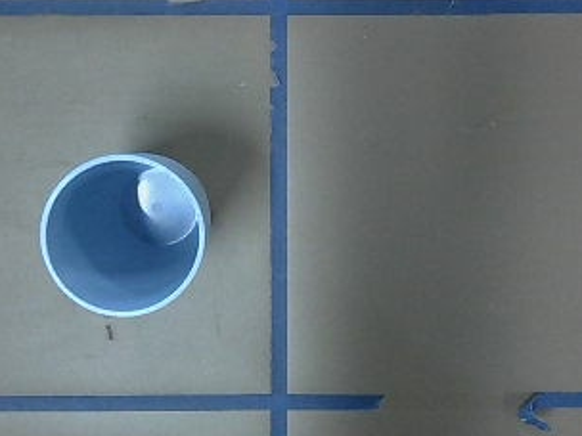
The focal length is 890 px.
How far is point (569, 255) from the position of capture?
52.8cm

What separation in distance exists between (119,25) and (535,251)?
27.8cm

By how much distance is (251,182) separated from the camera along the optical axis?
525mm

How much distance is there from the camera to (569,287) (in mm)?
531

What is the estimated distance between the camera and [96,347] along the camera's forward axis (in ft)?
1.78

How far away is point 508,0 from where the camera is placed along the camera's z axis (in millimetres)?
506

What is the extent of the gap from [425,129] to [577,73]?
3.68 inches

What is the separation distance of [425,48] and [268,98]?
0.314 ft

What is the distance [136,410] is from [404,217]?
0.659 feet

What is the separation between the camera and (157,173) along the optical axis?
52.5cm

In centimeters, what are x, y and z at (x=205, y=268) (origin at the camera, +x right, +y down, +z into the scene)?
(-5.1, 3.0, 53.4)

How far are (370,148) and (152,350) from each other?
0.18 meters

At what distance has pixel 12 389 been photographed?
0.55m

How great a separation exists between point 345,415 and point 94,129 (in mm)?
229

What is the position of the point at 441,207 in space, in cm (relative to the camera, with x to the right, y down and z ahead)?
(8.9, -0.6, 52.5)

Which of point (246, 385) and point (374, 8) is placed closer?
point (374, 8)

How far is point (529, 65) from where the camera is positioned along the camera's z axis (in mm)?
511

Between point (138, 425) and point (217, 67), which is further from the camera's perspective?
point (138, 425)

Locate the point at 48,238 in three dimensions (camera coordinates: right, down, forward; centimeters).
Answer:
(-11.6, 0.9, 42.8)

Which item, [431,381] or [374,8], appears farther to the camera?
[431,381]

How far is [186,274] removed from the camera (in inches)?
17.11
